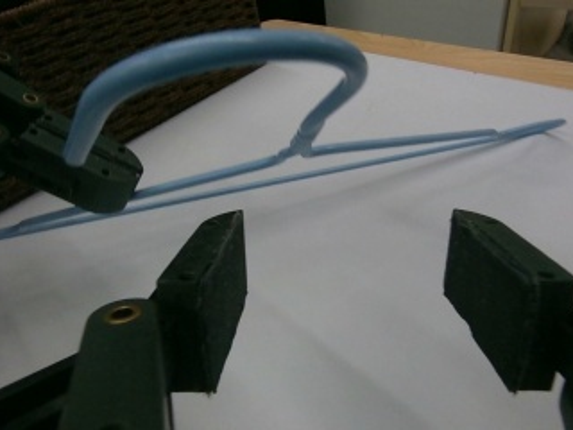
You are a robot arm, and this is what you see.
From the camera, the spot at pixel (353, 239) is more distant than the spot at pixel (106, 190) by 3.0 inches.
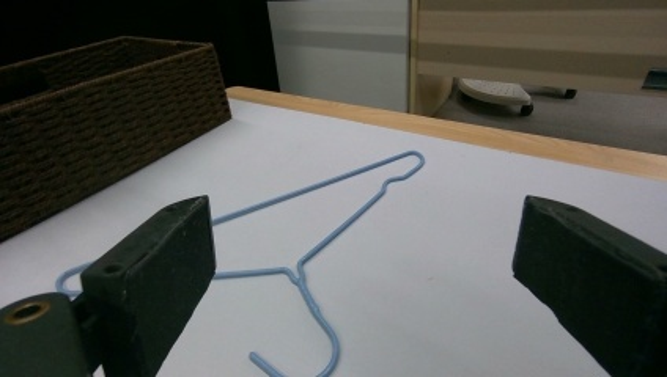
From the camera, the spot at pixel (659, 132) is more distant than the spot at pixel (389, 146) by 38.1 inches.
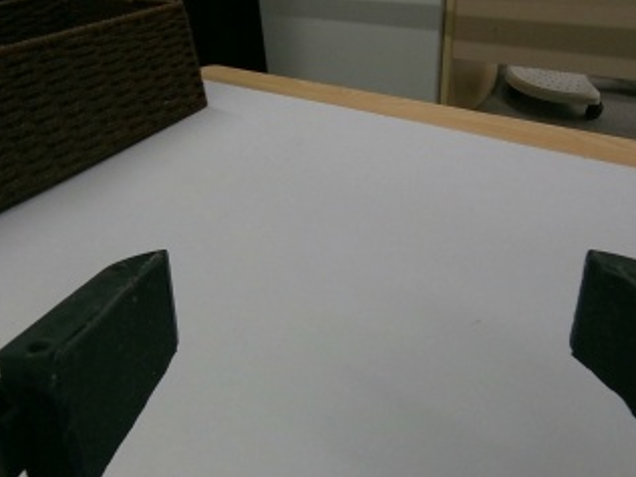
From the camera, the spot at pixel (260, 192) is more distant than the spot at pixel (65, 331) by 12.4 inches.
